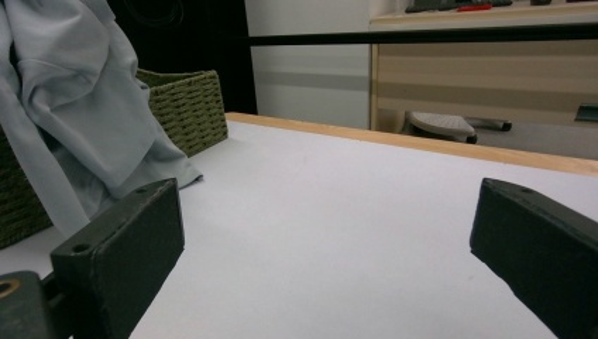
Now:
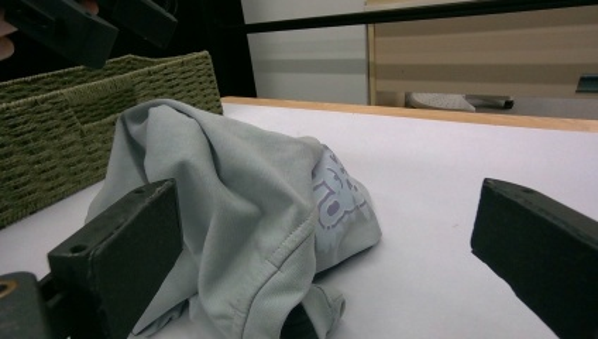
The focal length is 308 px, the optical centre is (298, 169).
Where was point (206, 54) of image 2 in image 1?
[214, 74]
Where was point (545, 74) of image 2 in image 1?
[544, 101]
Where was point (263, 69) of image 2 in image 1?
[264, 81]
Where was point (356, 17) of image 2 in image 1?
[360, 37]
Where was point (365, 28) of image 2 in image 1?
[370, 47]
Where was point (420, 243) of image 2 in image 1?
[436, 296]
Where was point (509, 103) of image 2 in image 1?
[508, 126]
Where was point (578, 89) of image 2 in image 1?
[577, 118]
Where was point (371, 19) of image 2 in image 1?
[376, 39]
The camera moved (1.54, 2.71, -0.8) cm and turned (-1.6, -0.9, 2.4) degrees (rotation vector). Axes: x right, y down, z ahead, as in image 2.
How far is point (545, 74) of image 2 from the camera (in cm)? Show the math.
Match in image 1: (544, 101)
Lens distortion: small
Without the rotation = (544, 101) rotated by (1.6, 0.9, -2.4) degrees = (550, 80)
Disparity in y = 80 - 74 = 6 px, too small to triangulate
Depth by eye ≈ 116.4 cm
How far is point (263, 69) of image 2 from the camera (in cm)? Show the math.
Match in image 1: (264, 81)
Lens distortion: small
Without the rotation = (264, 81) rotated by (1.6, 0.9, -2.4) degrees = (265, 73)
Disparity in y = 73 - 69 = 4 px, too small to triangulate
Depth by eye ≈ 187.1 cm
